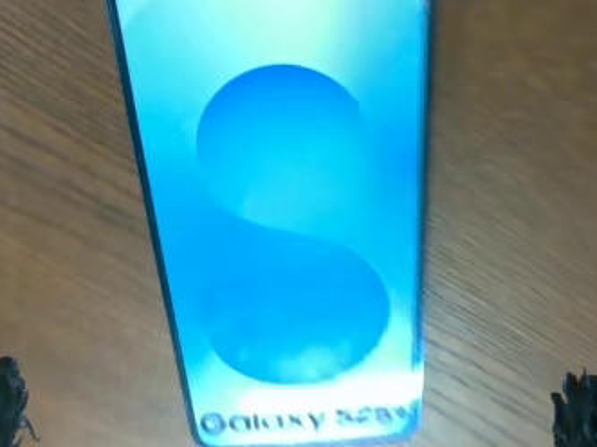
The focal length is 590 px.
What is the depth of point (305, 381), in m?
0.187
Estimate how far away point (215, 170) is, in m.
0.155
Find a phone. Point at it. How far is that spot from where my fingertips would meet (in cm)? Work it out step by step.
Where the fingertips would meet: at (297, 403), depth ≈ 9.5 cm
Phone: at (271, 33), depth ≈ 14.1 cm
Ahead = object depth - fingertip depth = 14.1 - 9.5 = 4.6 cm
Right of the fingertips ≈ -0.7 cm
Down from the fingertips ≈ -7.3 cm
Total distance = √(ahead² + right² + down²) = √(4.6² + (-0.7)² + (-7.3)²) = 8.7 cm
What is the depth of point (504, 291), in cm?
18.7
